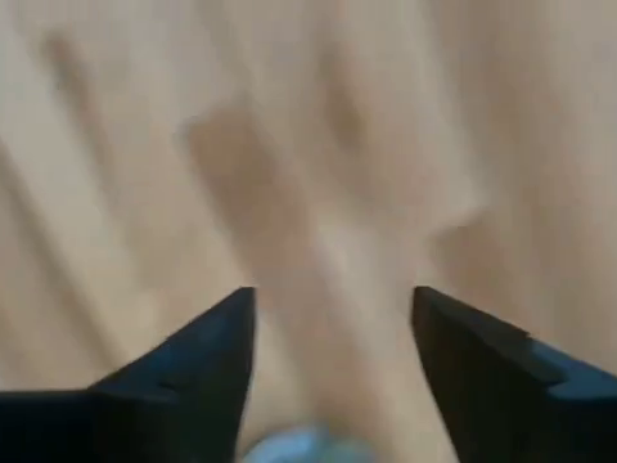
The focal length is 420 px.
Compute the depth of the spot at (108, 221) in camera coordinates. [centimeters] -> 22.0 centimeters
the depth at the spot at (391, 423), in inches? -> 9.9 inches
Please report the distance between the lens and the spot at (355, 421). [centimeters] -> 25.1 centimeters
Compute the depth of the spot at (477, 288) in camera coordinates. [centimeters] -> 23.4 centimeters
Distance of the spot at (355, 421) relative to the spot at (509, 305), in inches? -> 4.4 inches
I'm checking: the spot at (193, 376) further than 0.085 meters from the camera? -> nope
